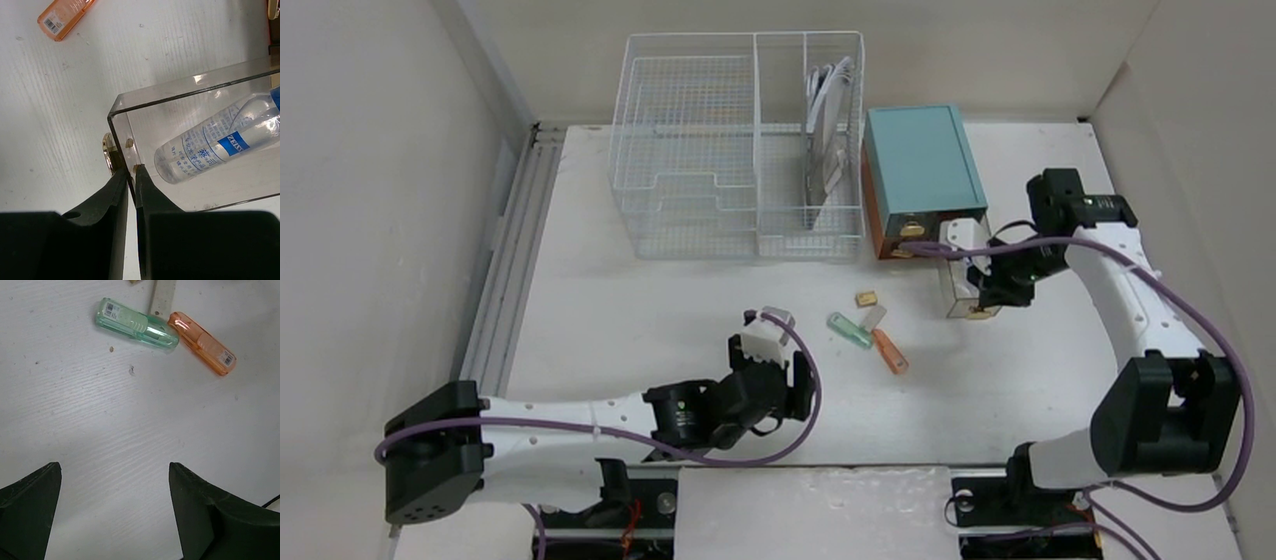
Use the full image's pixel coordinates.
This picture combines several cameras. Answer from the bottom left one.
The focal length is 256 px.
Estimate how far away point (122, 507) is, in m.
0.226
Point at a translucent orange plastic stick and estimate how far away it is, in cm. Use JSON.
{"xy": [201, 343], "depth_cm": 25.8}
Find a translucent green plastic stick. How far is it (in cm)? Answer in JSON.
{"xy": [136, 323], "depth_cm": 24.0}
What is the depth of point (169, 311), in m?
0.254
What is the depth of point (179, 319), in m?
0.257
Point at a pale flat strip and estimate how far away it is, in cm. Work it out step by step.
Pixel: (163, 296)
Endpoints: (151, 296), (173, 300)
Size in pixels = √((173 − 151)² + (300 − 296)²) = 22 px
Actual size ≈ 2.2 cm
Depth = focal length × actual size / size in pixels = 256 × 2.2 / 22 = 25.6 cm
